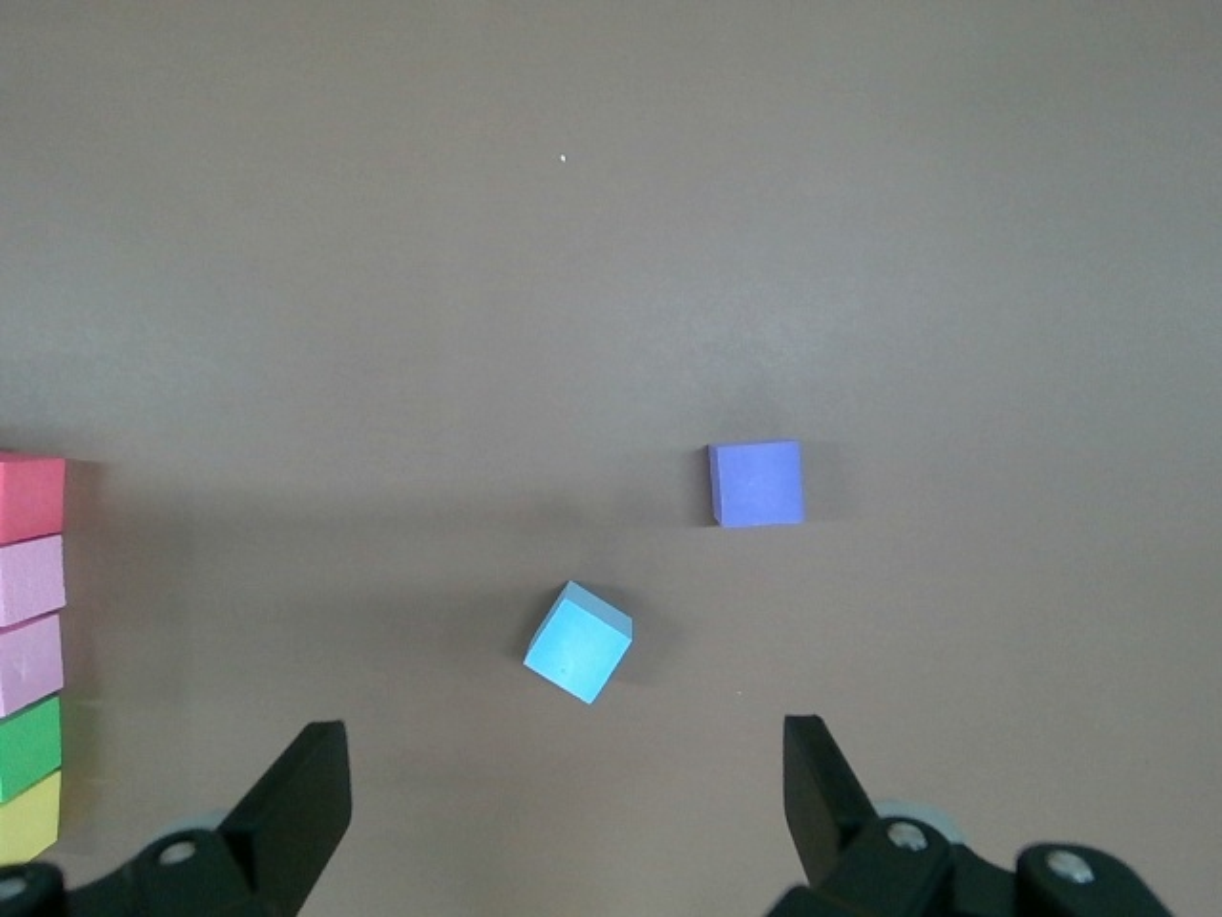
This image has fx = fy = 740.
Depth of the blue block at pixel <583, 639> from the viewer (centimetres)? 54.5 cm
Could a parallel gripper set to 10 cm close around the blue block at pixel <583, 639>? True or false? true
